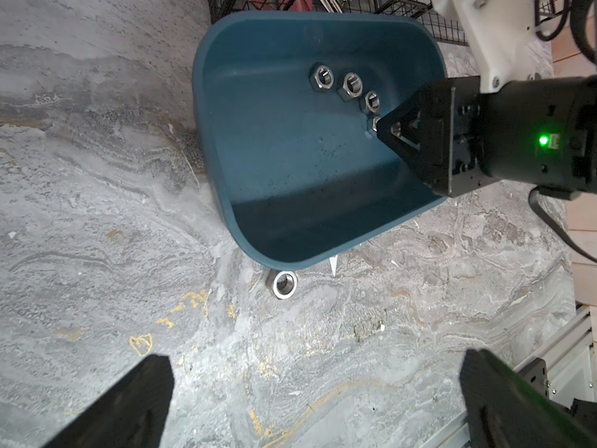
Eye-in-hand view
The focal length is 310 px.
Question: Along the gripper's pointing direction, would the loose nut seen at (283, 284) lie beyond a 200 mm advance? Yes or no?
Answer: no

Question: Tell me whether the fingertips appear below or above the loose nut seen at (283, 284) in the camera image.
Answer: below

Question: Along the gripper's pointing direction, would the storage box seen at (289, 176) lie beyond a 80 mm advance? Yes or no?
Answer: yes

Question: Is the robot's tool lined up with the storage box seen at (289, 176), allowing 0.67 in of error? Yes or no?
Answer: no

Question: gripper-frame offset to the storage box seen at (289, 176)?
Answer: left: 25 mm, down: 29 mm, forward: 188 mm

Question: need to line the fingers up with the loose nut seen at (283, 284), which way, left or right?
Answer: left

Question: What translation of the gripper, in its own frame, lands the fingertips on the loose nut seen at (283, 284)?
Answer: left: 29 mm, down: 106 mm, forward: 144 mm

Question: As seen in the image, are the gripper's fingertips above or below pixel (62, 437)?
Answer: above

